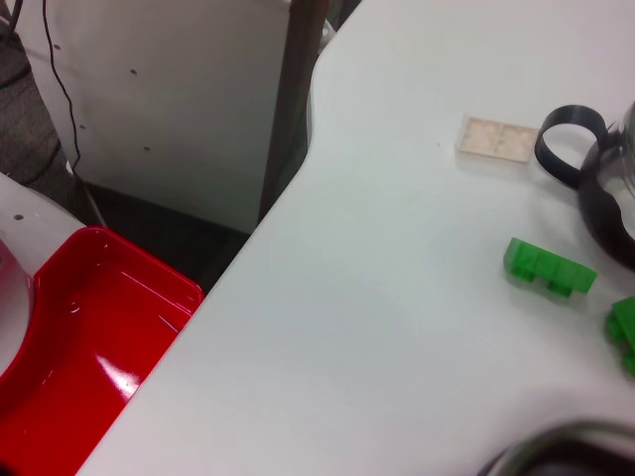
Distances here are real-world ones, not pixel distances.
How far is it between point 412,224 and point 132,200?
906 millimetres

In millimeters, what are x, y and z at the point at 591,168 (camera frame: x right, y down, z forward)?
(108, -29, 244)

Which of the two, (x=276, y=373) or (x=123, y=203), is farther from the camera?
(x=123, y=203)

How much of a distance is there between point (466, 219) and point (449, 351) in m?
0.058

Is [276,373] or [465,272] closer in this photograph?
[276,373]

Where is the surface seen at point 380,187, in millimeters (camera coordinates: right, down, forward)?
(24, -22, 256)

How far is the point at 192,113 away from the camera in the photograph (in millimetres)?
771

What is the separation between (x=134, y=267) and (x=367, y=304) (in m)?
0.558

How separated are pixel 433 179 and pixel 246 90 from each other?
0.481m

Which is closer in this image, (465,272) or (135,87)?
(465,272)

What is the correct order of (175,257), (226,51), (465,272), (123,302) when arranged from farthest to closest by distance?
(175,257)
(123,302)
(226,51)
(465,272)

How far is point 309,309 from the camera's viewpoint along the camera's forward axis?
23.0 cm

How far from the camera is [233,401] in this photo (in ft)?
0.699

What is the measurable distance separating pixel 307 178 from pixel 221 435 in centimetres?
10.8

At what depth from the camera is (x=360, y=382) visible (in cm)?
22.1

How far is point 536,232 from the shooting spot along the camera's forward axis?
10.11 inches

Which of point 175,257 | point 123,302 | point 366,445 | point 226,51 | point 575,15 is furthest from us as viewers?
point 175,257

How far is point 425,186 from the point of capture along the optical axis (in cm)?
25.9

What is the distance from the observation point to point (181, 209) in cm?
105.0

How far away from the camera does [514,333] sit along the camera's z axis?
23.6 cm

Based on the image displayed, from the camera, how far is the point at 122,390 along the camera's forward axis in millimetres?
708

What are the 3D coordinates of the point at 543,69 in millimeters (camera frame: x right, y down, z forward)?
(107, -83, 295)

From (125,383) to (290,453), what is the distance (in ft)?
1.835
